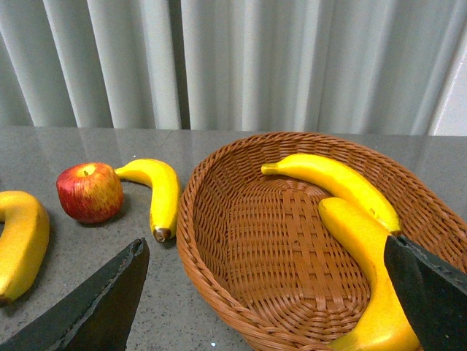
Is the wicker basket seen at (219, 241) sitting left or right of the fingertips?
Left
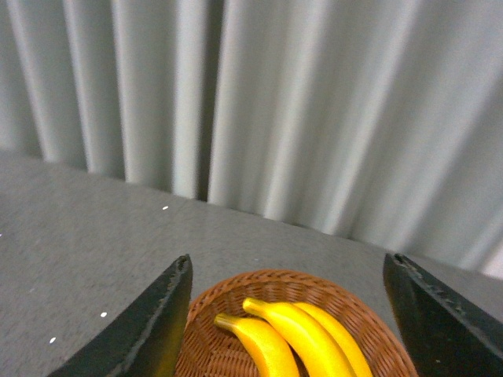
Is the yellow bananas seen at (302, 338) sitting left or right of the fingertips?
Right
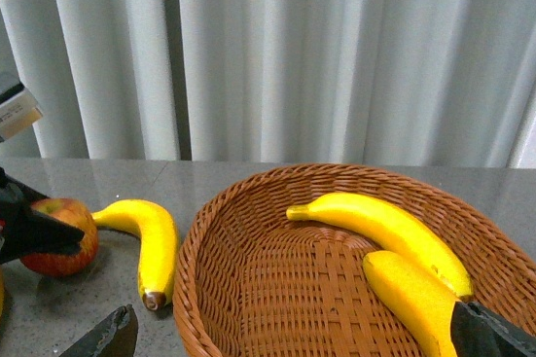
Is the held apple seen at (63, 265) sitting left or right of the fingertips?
Left
